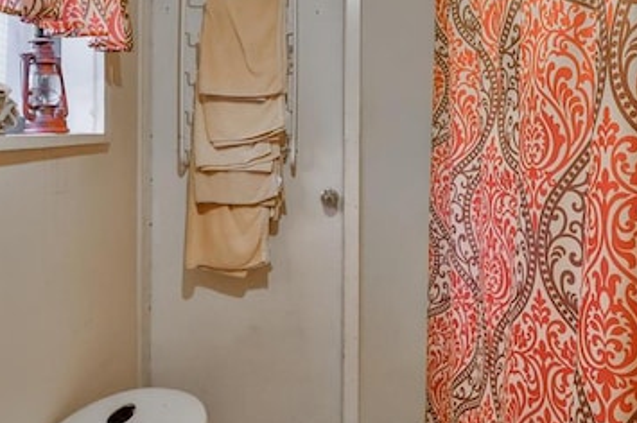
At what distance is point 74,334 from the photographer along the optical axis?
1.38 metres

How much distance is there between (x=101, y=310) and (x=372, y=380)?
3.18 feet

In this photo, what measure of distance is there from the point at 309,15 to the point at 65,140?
0.98 m

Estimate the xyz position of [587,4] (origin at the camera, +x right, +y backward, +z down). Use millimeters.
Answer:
(422, -777, -326)

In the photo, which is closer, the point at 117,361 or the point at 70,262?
the point at 70,262

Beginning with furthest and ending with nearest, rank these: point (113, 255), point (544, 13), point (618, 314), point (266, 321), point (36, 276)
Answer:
point (266, 321) → point (113, 255) → point (36, 276) → point (544, 13) → point (618, 314)

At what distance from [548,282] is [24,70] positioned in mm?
1294

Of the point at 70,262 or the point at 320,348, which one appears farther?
the point at 320,348

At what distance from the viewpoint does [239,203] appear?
1784 mm

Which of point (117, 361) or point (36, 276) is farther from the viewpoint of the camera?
point (117, 361)

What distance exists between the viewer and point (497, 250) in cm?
115

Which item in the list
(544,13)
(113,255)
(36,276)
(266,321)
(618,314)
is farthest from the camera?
(266,321)

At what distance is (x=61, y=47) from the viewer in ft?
4.72

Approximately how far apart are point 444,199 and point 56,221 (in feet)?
3.61

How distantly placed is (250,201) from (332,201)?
0.31 m

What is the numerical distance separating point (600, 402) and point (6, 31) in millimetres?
1438

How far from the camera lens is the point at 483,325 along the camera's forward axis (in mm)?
1267

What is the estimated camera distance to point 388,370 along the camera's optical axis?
6.26 feet

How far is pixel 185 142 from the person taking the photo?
1.85 meters

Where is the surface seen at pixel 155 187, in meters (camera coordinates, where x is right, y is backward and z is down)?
(-0.61, -1.90, -0.10)

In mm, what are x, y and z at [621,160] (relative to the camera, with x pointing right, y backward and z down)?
(408, -686, -71)

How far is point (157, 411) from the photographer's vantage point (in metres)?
1.40

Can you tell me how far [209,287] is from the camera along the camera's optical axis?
1.93 m
